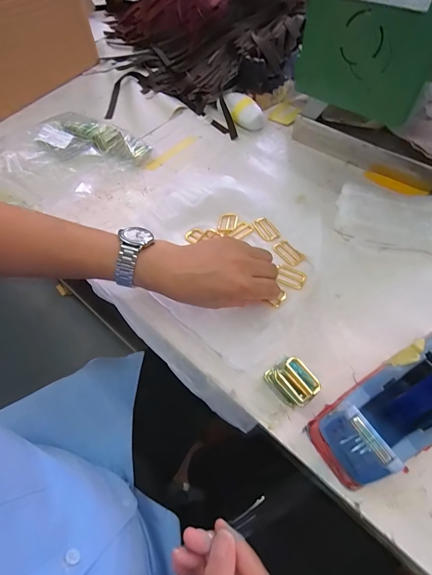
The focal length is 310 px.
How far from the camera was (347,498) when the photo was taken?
30.8cm

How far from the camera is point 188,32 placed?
82.8 cm

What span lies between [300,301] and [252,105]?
44.6 centimetres

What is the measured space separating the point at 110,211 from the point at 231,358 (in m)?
0.336

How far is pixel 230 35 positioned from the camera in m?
0.759

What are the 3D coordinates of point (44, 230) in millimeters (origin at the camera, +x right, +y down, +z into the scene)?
(-190, -63, 345)

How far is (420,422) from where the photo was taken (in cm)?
28.3

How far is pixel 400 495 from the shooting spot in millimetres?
311

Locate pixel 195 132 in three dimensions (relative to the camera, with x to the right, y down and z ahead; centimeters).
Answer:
(-4.4, -32.9, 66.1)

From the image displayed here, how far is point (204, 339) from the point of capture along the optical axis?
0.393m

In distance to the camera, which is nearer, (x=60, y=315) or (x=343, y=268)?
(x=343, y=268)

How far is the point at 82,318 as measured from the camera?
132.3 cm

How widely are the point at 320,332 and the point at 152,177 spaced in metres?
0.406

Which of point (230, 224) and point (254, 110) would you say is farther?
point (254, 110)

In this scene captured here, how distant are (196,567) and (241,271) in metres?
0.268

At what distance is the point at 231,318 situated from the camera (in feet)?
1.311

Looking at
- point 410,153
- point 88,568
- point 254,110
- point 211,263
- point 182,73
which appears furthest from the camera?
point 182,73

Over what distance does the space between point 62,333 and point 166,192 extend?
3.276ft

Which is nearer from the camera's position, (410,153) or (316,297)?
(316,297)

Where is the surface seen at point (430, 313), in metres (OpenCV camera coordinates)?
(0.291, 0.035, 0.421)

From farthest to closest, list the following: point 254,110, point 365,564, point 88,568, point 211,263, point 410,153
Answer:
point 254,110 > point 410,153 > point 365,564 > point 211,263 > point 88,568

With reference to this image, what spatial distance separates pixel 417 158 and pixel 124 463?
2.067ft

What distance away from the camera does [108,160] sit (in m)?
0.596
